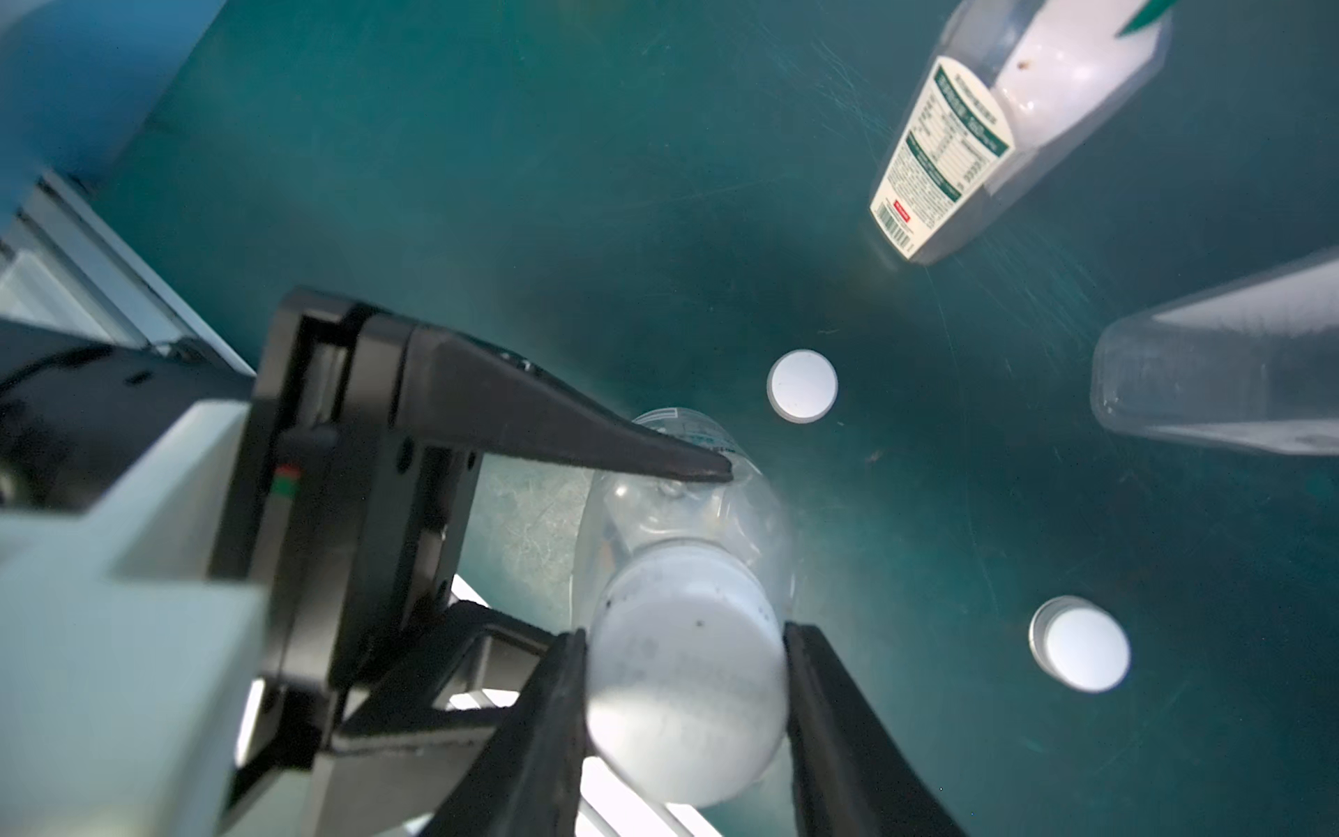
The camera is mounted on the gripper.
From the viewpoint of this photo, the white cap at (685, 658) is 8.5 cm away.
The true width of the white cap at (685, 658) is 3.6 cm.
